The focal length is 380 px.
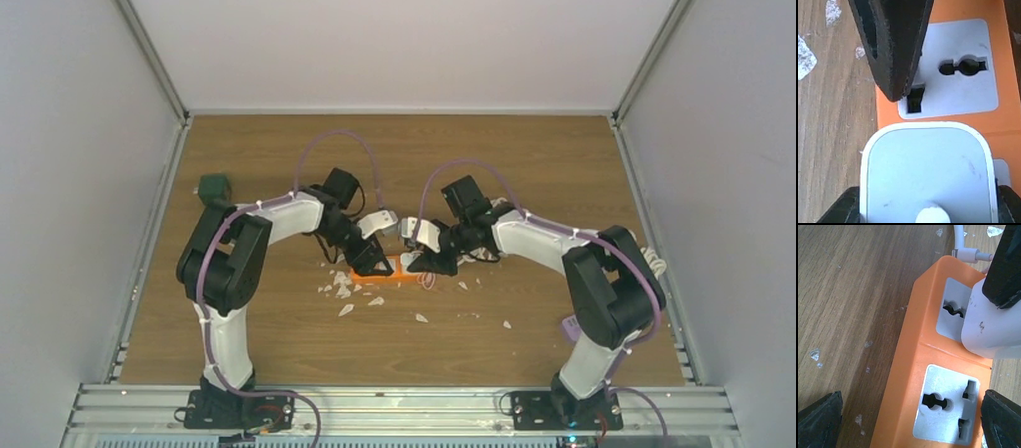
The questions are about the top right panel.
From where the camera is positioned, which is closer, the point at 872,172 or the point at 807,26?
the point at 872,172

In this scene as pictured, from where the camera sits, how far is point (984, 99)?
0.127 m

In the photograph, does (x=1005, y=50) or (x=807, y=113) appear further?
(x=807, y=113)

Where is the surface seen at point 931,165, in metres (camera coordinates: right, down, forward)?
(0.005, 0.011, 0.079)

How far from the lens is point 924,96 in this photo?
130 mm

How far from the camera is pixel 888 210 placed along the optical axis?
77 mm

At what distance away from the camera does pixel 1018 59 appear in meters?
0.161

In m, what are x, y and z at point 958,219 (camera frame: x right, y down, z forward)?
(0.009, 0.020, 0.073)

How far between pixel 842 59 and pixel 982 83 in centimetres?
6.8

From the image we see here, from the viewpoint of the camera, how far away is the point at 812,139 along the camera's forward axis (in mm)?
161

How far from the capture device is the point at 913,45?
0.101 metres

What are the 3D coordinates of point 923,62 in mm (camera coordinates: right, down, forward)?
(5, -17, 132)

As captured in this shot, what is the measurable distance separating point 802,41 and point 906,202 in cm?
11.4

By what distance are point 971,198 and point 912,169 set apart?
13 millimetres

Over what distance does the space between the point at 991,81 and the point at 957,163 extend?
5.6 centimetres

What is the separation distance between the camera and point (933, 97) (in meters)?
0.129

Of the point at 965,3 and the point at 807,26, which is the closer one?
the point at 965,3

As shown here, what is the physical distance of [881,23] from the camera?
0.309ft

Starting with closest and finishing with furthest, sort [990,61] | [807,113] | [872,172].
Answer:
[872,172], [990,61], [807,113]

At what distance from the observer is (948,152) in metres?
0.080

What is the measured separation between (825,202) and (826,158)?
17 millimetres

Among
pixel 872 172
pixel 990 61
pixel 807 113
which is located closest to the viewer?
pixel 872 172

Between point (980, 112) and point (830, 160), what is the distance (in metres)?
0.067
